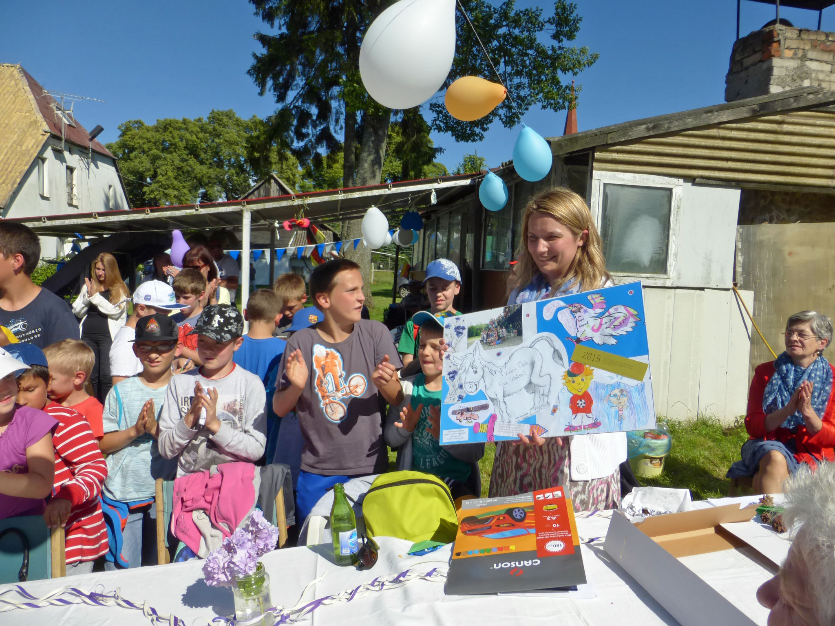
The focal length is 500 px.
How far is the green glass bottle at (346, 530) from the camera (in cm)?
169.2
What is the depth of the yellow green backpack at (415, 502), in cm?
185.1
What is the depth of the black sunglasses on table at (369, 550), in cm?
165.5
